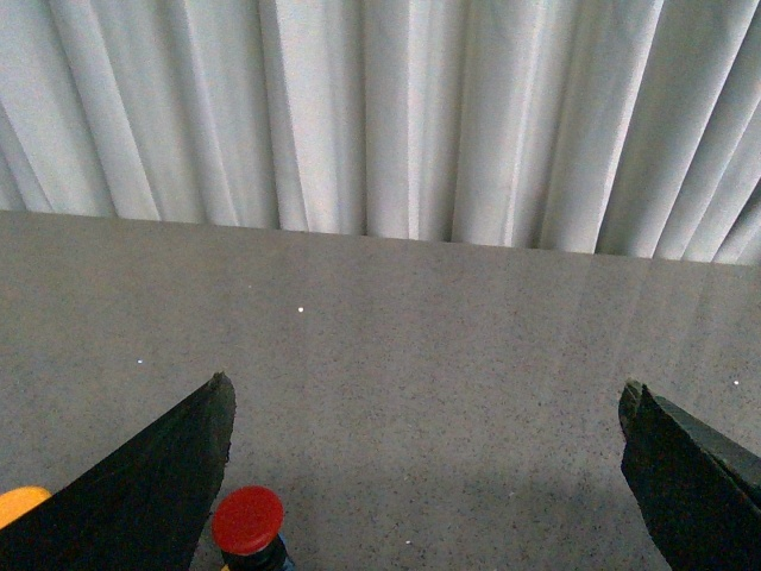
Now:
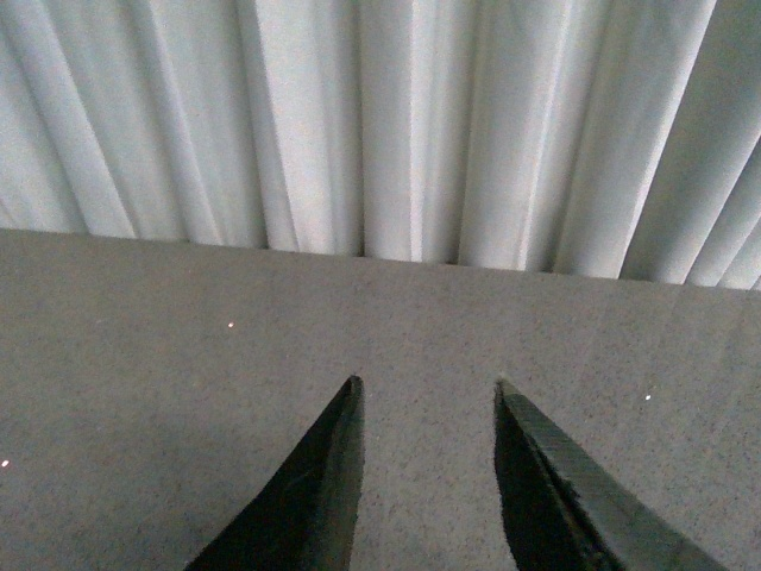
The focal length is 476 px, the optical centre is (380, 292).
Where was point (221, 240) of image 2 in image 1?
[238, 222]
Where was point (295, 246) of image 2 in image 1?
[305, 227]
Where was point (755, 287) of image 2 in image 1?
[715, 259]
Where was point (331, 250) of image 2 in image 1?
[337, 229]
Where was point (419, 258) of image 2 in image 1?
[416, 237]
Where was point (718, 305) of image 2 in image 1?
[681, 275]
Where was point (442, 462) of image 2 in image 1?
[435, 387]
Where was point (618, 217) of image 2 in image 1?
[591, 195]
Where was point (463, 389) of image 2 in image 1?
[453, 336]
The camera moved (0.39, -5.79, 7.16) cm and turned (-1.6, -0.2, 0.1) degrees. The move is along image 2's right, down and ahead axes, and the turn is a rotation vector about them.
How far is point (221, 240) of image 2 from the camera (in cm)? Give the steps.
Match in image 1: (238, 222)
Lens distortion: small
With the camera's turn undone = (238, 222) rotated by (1.6, 0.2, -0.1) degrees = (239, 209)
Shift in y = 209 - 240 = -31 px
Pixels from centre = 209 - 292 = -83 px
Depth = (focal length * move down - pixels from centre * move ahead) / shift = (476 * (-5.79) - (-83) * 7.16) / (-31) = (-2756.04 - (-594.28)) / (-31) = -2161.76 / (-31) = 69.7 cm
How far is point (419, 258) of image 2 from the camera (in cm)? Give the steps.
Match in image 1: (416, 237)
Lens distortion: small
With the camera's turn undone = (416, 237) rotated by (1.6, 0.2, -0.1) degrees = (418, 223)
Shift in y = 223 - 258 = -35 px
Pixels from centre = 223 - 292 = -69 px
Depth = (focal length * move down - pixels from centre * move ahead) / shift = (476 * (-5.79) - (-69) * 7.16) / (-35) = (-2756.04 - (-494.04)) / (-35) = -2262 / (-35) = 64.6 cm
